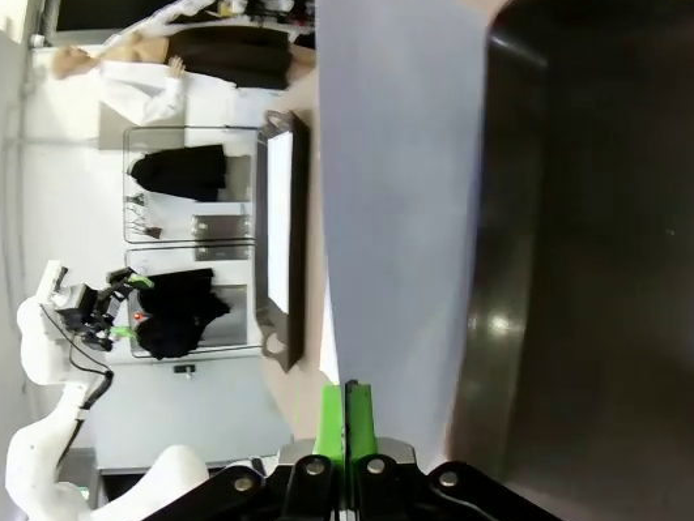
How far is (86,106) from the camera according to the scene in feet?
13.412

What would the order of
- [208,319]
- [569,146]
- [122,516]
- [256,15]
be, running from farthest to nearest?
[208,319] → [256,15] → [122,516] → [569,146]

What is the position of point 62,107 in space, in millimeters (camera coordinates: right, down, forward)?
(-2880, -1568, 4001)

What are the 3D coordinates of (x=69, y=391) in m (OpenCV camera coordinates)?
(-0.584, 0.273, 0.849)

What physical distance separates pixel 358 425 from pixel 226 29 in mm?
2401

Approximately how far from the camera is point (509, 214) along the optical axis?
236 mm

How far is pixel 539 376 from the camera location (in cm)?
22.8

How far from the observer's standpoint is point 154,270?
4.586 m

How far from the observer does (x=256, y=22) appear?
113.00 inches

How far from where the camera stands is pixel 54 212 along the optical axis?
413.1 cm

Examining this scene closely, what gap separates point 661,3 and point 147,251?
192.25 inches

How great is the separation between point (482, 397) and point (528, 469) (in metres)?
0.050

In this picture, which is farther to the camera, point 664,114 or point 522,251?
point 522,251

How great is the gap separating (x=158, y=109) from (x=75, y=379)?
163.2 centimetres

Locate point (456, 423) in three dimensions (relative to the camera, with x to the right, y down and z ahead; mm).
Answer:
(65, 96, 263)

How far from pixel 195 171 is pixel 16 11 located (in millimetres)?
2542

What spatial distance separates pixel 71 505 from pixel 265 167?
0.856m

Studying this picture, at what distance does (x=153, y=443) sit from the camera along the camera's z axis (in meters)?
4.936

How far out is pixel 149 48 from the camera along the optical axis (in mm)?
2002

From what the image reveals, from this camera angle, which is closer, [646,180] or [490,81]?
[646,180]

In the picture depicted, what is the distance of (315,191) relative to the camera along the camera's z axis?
1.994ft

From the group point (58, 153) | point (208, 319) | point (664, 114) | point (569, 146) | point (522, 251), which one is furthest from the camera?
point (208, 319)
